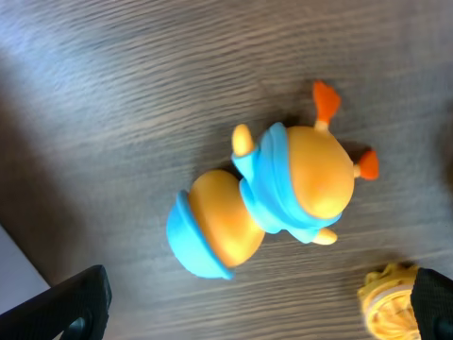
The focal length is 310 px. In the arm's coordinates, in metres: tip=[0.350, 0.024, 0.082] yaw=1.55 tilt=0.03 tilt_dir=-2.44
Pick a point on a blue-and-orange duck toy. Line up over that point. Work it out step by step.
Blue-and-orange duck toy: pixel (290, 196)
Spot straight below the gripper: (265, 202)
Offset right in the picture ≈ 0.010 m
Offset up in the picture ≈ 0.006 m
Picture right, in the arm's axes = (cos(yaw), sin(yaw)) = (cos(1.55), sin(1.55)) = (0.021, 1.000)
Picture up, in the arm's axes = (-sin(yaw), cos(yaw)) = (-1.000, 0.021)
Move = offset right × picture right + offset up × picture up = 0.010 × (0.021, 1.000) + 0.006 × (-1.000, 0.021) = (-0.006, 0.010) m
New position = tip + move = (0.350, 0.024) + (-0.006, 0.010) = (0.344, 0.034) m
Length of the move = √((-0.006)² + 0.010²) = 0.012 m
Already lined up (within 0.02 m)? 0.012 < 0.02, so yes
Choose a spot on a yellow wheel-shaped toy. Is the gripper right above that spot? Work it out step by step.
Yellow wheel-shaped toy: pixel (384, 294)
Spot straight below the gripper: (265, 202)
Offset right in the picture ≈ 0.074 m
Offset up in the picture ≈ -0.075 m
Picture right, in the arm's axes = (cos(yaw), sin(yaw)) = (cos(1.55), sin(1.55)) = (0.021, 1.000)
Picture up, in the arm's axes = (-sin(yaw), cos(yaw)) = (-1.000, 0.021)
Move = offset right × picture right + offset up × picture up = 0.074 × (0.021, 1.000) + (-0.075) × (-1.000, 0.021) = (0.077, 0.072) m
New position = tip + move = (0.350, 0.024) + (0.077, 0.072) = (0.427, 0.096) m
Length of the move = √(0.077² + 0.072²) = 0.105 m
Lined up (within 0.02 m)? 0.105 ≥ 0.02, so no
